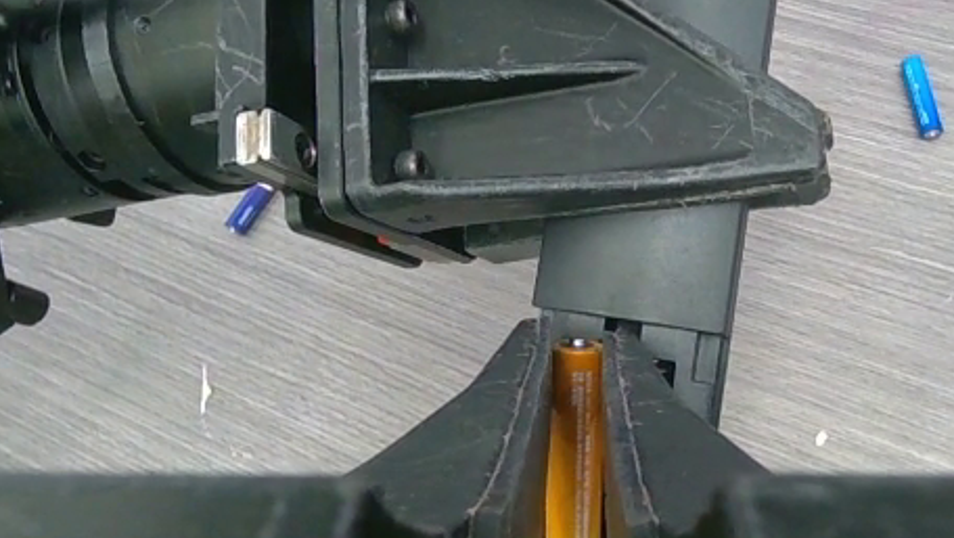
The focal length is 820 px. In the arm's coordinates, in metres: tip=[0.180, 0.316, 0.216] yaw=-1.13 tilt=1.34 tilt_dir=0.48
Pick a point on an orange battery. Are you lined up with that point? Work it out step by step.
Orange battery: pixel (574, 490)
Where the gripper would land if lowered vertically: (573, 349)
Offset right in the image: about 0.002 m
Offset up in the image: about -0.026 m
Image right, in the arm's axes = (cos(yaw), sin(yaw)) = (cos(-1.13), sin(-1.13)) = (0.427, -0.904)
Image up, in the arm's axes = (-sin(yaw), cos(yaw)) = (0.904, 0.427)
Move = offset right * image right + offset up * image up = 0.002 * (0.427, -0.904) + (-0.026) * (0.904, 0.427) = (-0.023, -0.013) m
New position = tip + move = (0.180, 0.316) + (-0.023, -0.013) = (0.157, 0.303) m
Distance to move = sqrt((-0.023)^2 + (-0.013)^2) = 0.026 m
Lined up (within 0.02 m)? 0.026 >= 0.02, so no
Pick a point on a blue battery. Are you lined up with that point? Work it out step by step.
Blue battery: pixel (913, 68)
Where the gripper would land if lowered vertically: (573, 349)
Offset right in the image: about 0.124 m
Offset up in the image: about 0.202 m
Image right, in the arm's axes = (cos(yaw), sin(yaw)) = (cos(-1.13), sin(-1.13)) = (0.427, -0.904)
Image up, in the arm's axes = (-sin(yaw), cos(yaw)) = (0.904, 0.427)
Move = offset right * image right + offset up * image up = 0.124 * (0.427, -0.904) + 0.202 * (0.904, 0.427) = (0.236, -0.026) m
New position = tip + move = (0.180, 0.316) + (0.236, -0.026) = (0.416, 0.290) m
Distance to move = sqrt(0.236^2 + (-0.026)^2) = 0.237 m
Lined up (within 0.02 m)? 0.237 >= 0.02, so no
